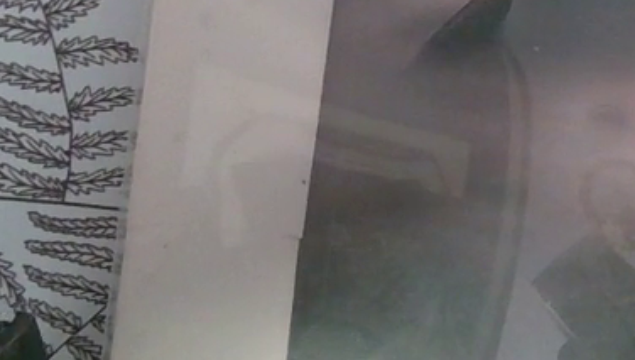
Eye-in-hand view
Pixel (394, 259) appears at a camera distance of 11.9 cm.
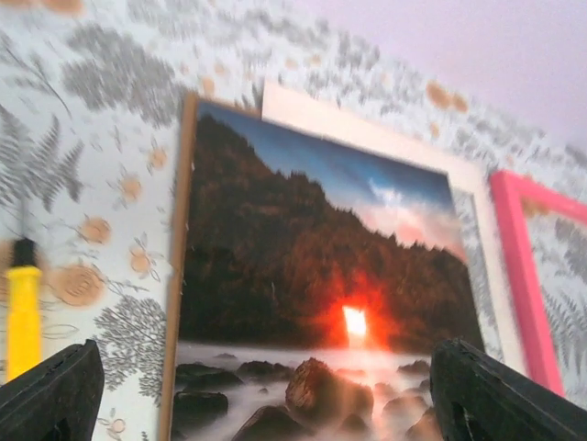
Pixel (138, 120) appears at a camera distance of 31.3 cm.
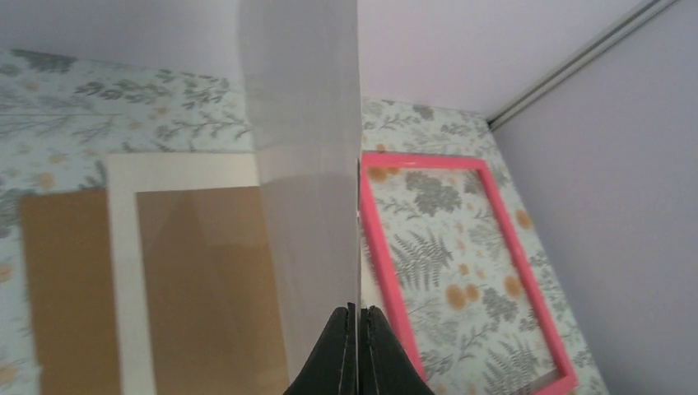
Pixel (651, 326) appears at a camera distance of 62.3 cm.
